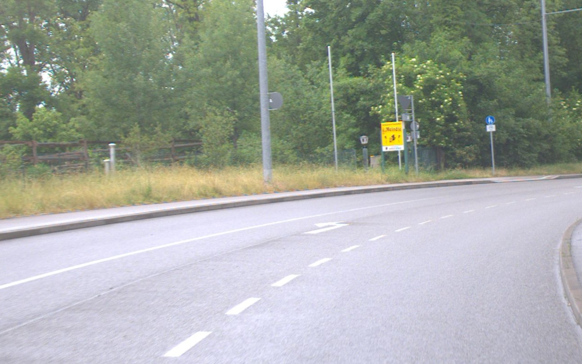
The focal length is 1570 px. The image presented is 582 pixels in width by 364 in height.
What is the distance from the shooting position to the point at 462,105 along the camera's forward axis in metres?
75.3

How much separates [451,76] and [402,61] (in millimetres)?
2478

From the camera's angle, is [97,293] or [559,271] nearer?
[97,293]

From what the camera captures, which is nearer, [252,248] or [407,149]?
[252,248]

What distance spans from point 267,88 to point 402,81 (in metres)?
16.3

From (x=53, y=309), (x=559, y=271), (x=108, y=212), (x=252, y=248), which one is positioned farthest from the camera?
(x=108, y=212)

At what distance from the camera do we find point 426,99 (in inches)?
2966

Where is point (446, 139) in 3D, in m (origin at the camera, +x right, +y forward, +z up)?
(7.53, 76.08, 2.03)

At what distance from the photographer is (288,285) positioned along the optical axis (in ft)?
56.6

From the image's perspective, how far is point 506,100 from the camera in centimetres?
7701

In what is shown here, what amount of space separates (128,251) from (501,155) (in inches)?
2290

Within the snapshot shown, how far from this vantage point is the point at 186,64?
2242 inches

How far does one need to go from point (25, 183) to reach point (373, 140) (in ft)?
127

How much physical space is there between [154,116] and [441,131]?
73.2 feet

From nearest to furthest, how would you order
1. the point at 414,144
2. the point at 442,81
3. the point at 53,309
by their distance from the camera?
the point at 53,309, the point at 414,144, the point at 442,81

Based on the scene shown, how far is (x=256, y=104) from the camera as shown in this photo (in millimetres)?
63099

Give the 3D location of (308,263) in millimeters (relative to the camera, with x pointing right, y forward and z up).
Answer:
(234, 20492, -1050)

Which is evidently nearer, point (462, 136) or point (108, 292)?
point (108, 292)

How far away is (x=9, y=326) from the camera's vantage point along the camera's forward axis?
13110mm

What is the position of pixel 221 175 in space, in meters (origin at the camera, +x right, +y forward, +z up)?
(-2.19, 49.99, 0.21)

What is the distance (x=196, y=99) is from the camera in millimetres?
57971

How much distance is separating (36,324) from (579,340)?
4556 mm

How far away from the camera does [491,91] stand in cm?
7814
